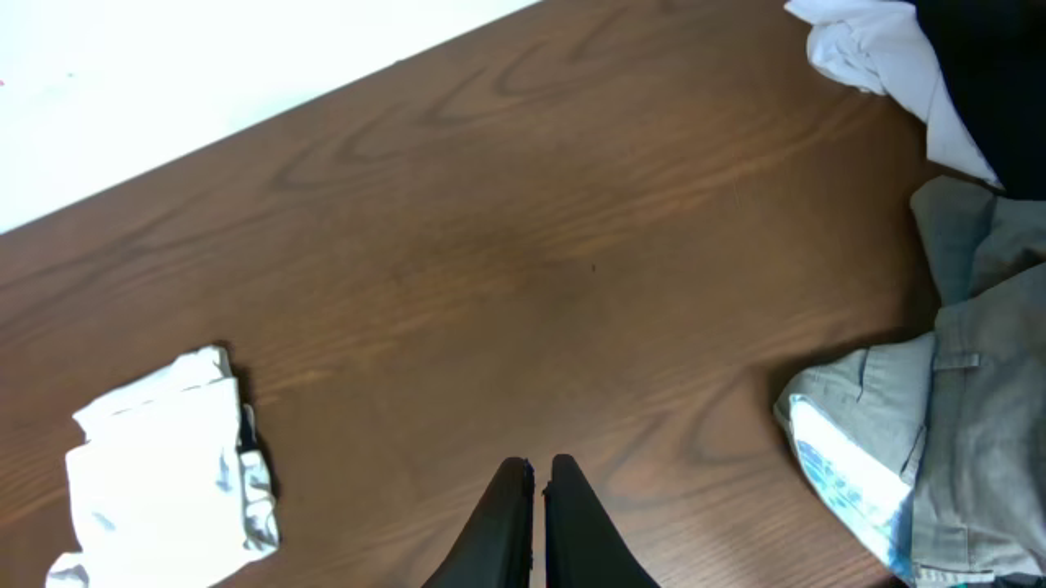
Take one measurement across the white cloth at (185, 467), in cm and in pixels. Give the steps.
Physical size ≈ 19.0 cm
Opposite edges: (67, 467), (265, 467)
Apparent size = 265 - 67 = 198 px
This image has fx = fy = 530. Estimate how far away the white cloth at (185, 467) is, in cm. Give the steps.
Distance from the camera = focal length × physical size / apparent size = 530 × 19.0 / 198 = 50.9 cm
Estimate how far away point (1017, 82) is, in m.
0.533
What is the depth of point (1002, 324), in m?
0.417
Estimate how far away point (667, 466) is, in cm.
48.8
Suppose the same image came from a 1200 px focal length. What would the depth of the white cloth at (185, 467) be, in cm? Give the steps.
Distance from the camera = focal length × physical size / apparent size = 1200 × 19.0 / 198 = 115.2 cm
